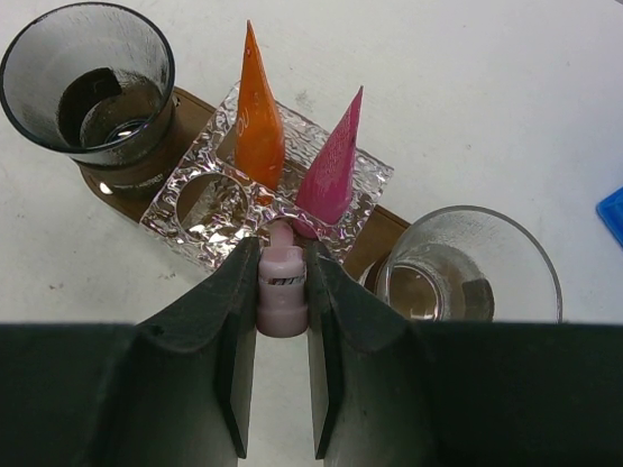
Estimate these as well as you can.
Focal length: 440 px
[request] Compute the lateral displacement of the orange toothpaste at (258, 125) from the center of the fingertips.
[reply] It's 1.2 cm to the left.
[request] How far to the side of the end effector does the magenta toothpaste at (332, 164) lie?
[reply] Close to 2.0 cm to the right.
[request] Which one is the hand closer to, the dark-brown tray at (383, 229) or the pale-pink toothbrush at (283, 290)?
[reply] It would be the pale-pink toothbrush.
